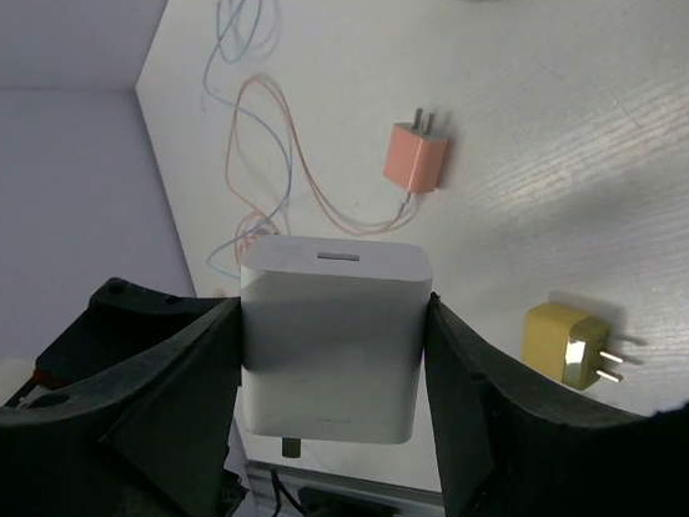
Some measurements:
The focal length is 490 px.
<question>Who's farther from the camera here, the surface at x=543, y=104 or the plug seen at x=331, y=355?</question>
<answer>the surface at x=543, y=104</answer>
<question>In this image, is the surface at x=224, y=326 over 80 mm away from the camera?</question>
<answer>yep</answer>
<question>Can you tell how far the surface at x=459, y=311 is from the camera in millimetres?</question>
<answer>about 392 mm</answer>
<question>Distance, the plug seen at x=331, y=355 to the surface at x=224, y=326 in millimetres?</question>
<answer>about 32 mm</answer>
